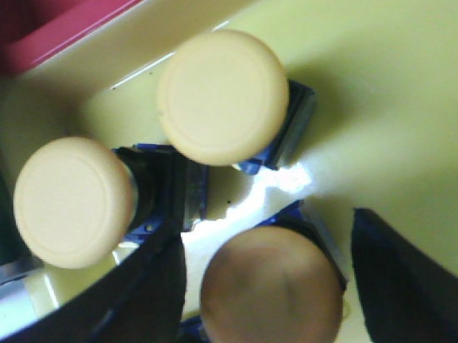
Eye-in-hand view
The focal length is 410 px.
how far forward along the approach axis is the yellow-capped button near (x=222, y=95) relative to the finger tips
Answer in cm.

1.0 centimetres.

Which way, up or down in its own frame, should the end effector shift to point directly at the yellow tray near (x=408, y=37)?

Up.

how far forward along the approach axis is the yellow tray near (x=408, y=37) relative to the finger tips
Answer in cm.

8.3 centimetres.

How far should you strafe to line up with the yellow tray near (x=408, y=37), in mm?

58 millimetres to the right.

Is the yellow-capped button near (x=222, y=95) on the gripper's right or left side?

Left.

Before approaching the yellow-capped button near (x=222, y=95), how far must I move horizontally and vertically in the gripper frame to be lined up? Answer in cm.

1.4 centimetres to the left and 4.2 centimetres up.

